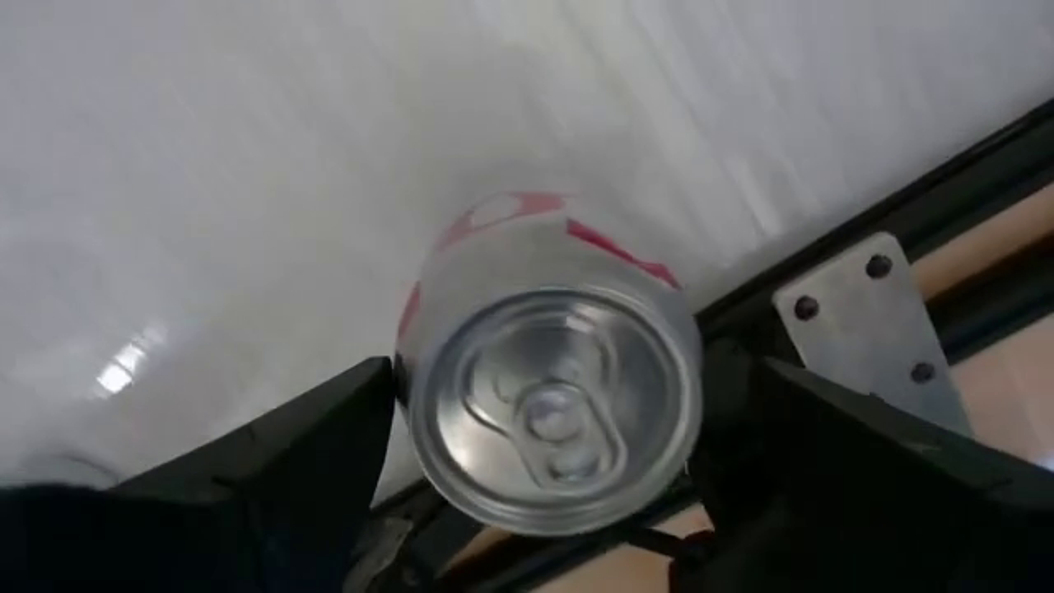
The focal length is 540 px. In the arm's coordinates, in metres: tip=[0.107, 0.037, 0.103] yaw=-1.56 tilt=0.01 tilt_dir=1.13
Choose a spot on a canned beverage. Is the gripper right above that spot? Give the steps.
Canned beverage: pixel (550, 359)
Going straight down, the gripper lands at: (577, 388)
Gap right in the image ≈ -0.006 m
Gap up in the image ≈ 0.011 m
Image right, in the arm's axes = (cos(yaw), sin(yaw)) = (cos(-1.56), sin(-1.56)) = (0.011, -1.000)
Image up, in the arm's axes = (-sin(yaw), cos(yaw)) = (1.000, 0.011)
Move = gap right · image right + gap up · image up = -0.006 · (0.011, -1.000) + 0.011 · (1.000, 0.011) = (0.011, 0.006) m
New position = tip + move = (0.107, 0.037) + (0.011, 0.006) = (0.118, 0.043) m
Distance to move = √(0.011² + 0.006²) = 0.013 m
Lined up (within 0.02 m)? 0.013 < 0.02, so yes
